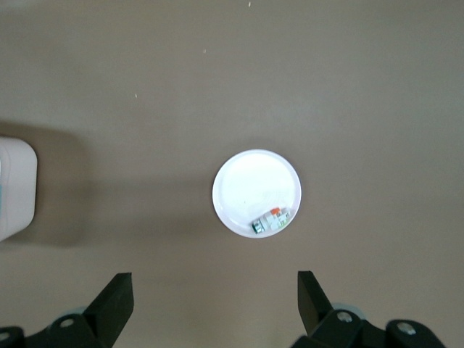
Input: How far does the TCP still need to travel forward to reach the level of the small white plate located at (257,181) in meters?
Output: 0.431 m.
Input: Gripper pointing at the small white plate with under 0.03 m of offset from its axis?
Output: No.
